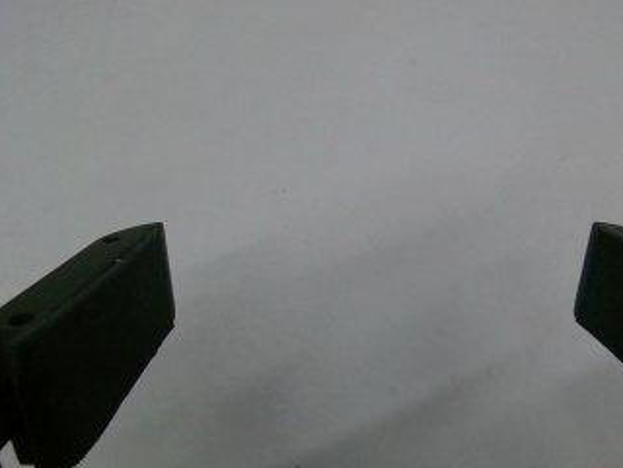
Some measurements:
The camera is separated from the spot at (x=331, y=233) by 159 millimeters.
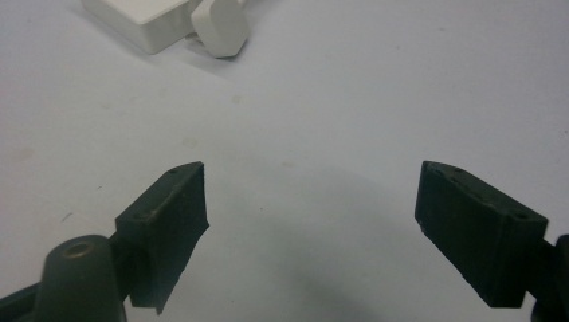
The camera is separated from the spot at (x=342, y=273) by 137 millimeters.
